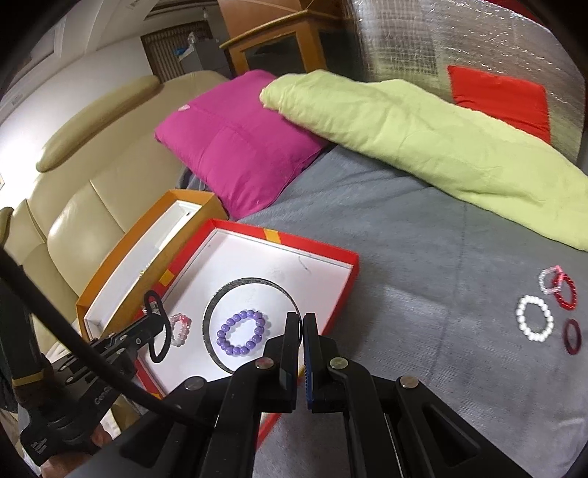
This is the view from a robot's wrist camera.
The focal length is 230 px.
What's the z-distance of the grey cloth at column 422, row 257 from the camera (centimetres)? Number only.
25.6
is the spot at column 122, row 162 nearer to camera compared to the spot at column 312, row 313
Write 1 for yes and 0 for no.
0
Compare the spot at column 415, row 217 with the spot at column 379, row 181: which one is closer to the camera?
spot at column 415, row 217
How far away from the viewer does the spot at column 192, row 436 sit (centimetres)? Number only.
4.6
